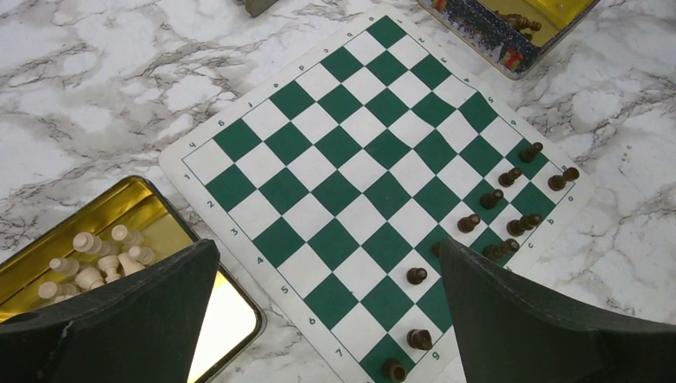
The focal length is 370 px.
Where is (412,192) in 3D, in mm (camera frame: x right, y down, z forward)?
(77, 1, 383)

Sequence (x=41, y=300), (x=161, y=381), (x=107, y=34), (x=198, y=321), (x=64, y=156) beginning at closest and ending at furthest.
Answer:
(x=161, y=381) < (x=198, y=321) < (x=41, y=300) < (x=64, y=156) < (x=107, y=34)

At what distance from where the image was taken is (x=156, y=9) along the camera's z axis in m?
0.444

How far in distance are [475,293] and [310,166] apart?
291 mm

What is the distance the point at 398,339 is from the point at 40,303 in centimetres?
31.1

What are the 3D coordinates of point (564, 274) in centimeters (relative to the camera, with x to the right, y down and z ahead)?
(22.7, 8.3, 36.6)

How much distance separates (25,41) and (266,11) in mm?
264

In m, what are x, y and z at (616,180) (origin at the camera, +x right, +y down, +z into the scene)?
(0.311, -0.012, 0.407)

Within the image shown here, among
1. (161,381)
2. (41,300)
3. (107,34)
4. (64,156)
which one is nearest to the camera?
(161,381)

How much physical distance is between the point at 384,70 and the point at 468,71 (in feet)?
0.331

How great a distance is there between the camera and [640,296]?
1.191ft

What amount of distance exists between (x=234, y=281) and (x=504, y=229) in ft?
0.872

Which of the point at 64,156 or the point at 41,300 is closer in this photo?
the point at 41,300

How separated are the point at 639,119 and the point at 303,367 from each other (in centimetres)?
47.1

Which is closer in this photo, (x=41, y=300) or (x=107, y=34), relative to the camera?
(x=41, y=300)

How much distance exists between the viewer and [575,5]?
47.8 cm

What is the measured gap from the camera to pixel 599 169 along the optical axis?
410 mm

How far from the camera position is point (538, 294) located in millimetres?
88

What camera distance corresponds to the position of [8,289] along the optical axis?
1.007 feet

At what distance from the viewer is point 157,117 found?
39.5cm

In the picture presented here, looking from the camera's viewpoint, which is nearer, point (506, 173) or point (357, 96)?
point (506, 173)

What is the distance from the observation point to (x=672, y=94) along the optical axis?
1.488ft

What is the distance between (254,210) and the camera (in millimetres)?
366
